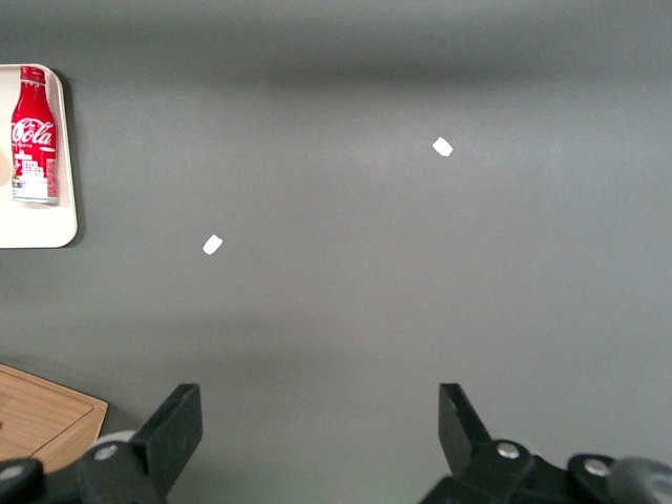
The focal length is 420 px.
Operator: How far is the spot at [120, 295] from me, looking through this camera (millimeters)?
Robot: About 598 millimeters
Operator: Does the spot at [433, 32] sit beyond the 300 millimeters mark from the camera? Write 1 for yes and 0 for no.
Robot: 1
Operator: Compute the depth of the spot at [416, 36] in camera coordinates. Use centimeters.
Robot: About 55.3 centimeters
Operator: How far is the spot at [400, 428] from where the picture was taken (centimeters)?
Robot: About 63.4 centimeters
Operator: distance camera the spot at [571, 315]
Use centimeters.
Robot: About 61.0 centimeters
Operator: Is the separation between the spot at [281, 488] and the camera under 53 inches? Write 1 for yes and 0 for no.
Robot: 1
